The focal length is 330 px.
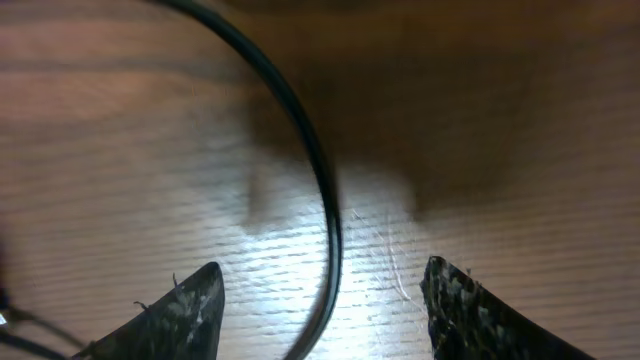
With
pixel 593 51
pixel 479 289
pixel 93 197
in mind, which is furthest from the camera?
pixel 93 197

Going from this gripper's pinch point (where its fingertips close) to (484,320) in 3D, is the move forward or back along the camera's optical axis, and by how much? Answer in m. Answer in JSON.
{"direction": "back", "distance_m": 0.029}

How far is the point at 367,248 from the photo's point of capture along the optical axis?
0.118 metres

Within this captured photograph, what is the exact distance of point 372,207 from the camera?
11.3 centimetres

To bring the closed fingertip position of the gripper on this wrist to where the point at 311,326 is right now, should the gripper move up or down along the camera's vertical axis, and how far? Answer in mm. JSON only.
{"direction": "down", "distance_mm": 24}

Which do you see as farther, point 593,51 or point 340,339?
point 340,339

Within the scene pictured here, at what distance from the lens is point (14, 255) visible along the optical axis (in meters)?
0.125

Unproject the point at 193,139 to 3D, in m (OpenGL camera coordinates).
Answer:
(-0.041, 0.013, -0.108)

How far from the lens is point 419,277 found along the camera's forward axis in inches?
4.74

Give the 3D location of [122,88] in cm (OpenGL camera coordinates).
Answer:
(-6.3, 2.9, -10.4)

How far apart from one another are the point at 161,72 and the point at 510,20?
0.106 meters

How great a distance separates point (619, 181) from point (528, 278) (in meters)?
0.044

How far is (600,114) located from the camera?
0.328 feet

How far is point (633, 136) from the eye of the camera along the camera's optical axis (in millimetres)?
102

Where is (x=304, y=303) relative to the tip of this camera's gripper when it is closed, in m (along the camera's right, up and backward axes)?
(-0.005, -0.014, -0.031)

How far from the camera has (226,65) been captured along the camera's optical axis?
0.100 metres

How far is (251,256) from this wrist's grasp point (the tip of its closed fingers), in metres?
0.036

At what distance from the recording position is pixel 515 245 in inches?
4.52

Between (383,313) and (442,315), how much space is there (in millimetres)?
42

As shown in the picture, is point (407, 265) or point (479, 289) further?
point (407, 265)

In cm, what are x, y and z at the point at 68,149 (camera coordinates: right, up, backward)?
(-8.6, 1.0, -11.1)

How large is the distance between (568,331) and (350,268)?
8.9 cm

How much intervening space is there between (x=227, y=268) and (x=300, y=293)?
0.097 feet

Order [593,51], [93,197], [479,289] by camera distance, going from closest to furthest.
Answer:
[479,289] < [593,51] < [93,197]

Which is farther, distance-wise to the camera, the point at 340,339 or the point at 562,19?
the point at 340,339

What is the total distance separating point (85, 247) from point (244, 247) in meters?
0.062

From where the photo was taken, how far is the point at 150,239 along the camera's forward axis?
120 mm
